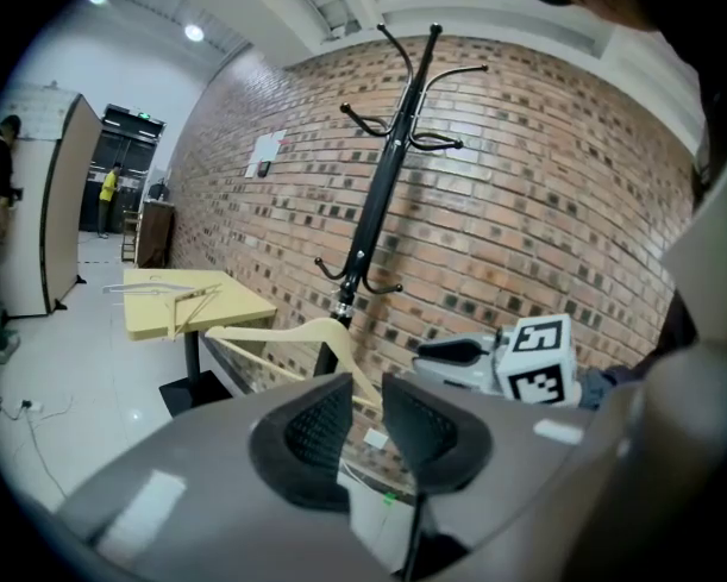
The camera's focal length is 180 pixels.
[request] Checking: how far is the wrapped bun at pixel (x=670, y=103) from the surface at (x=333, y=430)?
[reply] Not in frame.
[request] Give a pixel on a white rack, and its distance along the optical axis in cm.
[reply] Not in frame.
